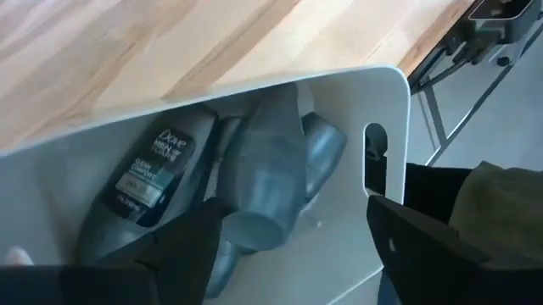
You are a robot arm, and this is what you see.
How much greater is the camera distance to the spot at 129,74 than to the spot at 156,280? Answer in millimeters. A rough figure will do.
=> Roughly 97 mm
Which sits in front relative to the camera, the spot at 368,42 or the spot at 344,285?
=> The spot at 344,285
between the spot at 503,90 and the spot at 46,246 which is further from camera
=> The spot at 503,90
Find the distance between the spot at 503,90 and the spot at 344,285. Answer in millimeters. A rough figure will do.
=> Roughly 2745 mm
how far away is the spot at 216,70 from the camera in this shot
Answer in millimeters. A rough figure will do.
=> Roughly 178 mm
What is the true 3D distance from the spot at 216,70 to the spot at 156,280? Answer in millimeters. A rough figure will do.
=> Roughly 146 mm
